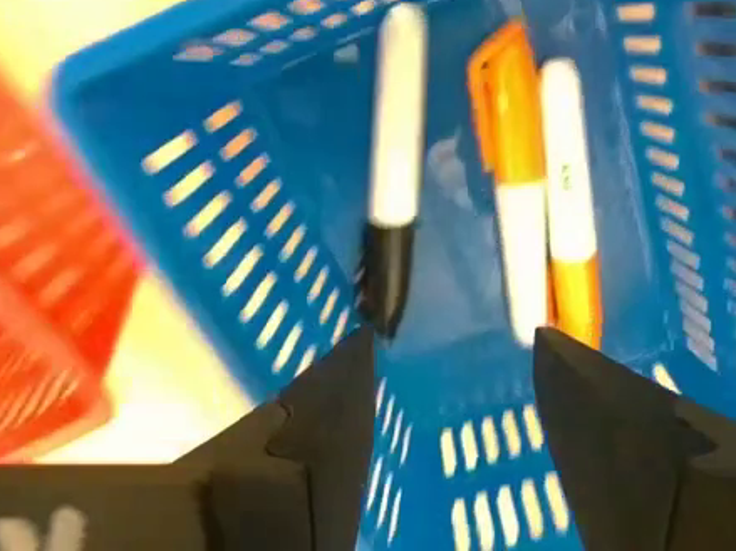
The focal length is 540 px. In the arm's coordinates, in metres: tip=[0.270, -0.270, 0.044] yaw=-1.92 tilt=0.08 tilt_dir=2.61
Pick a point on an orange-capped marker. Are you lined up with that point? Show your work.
Orange-capped marker: at (503, 74)
Going straight down, the gripper lands at: (441, 243)
Gap right in the picture ≈ 0.013 m
Gap up in the picture ≈ 0.047 m
Picture right, in the arm's axes = (cos(yaw), sin(yaw)) = (cos(-1.92), sin(-1.92)) = (-0.342, -0.940)
Picture up, in the arm's axes = (-sin(yaw), cos(yaw)) = (0.940, -0.342)
Move = gap right * picture right + gap up * picture up = 0.013 * (-0.342, -0.940) + 0.047 * (0.940, -0.342) = (0.040, -0.028) m
New position = tip + move = (0.270, -0.270) + (0.040, -0.028) = (0.310, -0.298) m
Distance to move = sqrt(0.040^2 + (-0.028)^2) = 0.049 m
Lined up (within 0.02 m)? 0.049 >= 0.02, so no
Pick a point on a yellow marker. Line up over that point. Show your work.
Yellow marker: at (574, 242)
Going straight down, the gripper lands at: (441, 243)
Gap right in the picture ≈ 0.034 m
Gap up in the picture ≈ 0.005 m
Picture right, in the arm's axes = (cos(yaw), sin(yaw)) = (cos(-1.92), sin(-1.92)) = (-0.342, -0.940)
Picture up, in the arm's axes = (-sin(yaw), cos(yaw)) = (0.940, -0.342)
Move = gap right * picture right + gap up * picture up = 0.034 * (-0.342, -0.940) + 0.005 * (0.940, -0.342) = (-0.007, -0.034) m
New position = tip + move = (0.270, -0.270) + (-0.007, -0.034) = (0.263, -0.304) m
Distance to move = sqrt((-0.007)^2 + (-0.034)^2) = 0.035 m
Lined up to begin with (within 0.02 m)? 0.035 >= 0.02, so no
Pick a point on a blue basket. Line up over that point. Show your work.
Blue basket: at (212, 104)
Going straight down, the gripper lands at: (441, 243)
Gap right in the picture ≈ -0.054 m
Gap up in the picture ≈ 0.042 m
Picture right, in the arm's axes = (cos(yaw), sin(yaw)) = (cos(-1.92), sin(-1.92)) = (-0.342, -0.940)
Picture up, in the arm's axes = (-sin(yaw), cos(yaw)) = (0.940, -0.342)
Move = gap right * picture right + gap up * picture up = -0.054 * (-0.342, -0.940) + 0.042 * (0.940, -0.342) = (0.058, 0.036) m
New position = tip + move = (0.270, -0.270) + (0.058, 0.036) = (0.328, -0.234) m
Distance to move = sqrt(0.058^2 + 0.036^2) = 0.068 m
Lined up to begin with (within 0.02 m)? 0.068 >= 0.02, so no
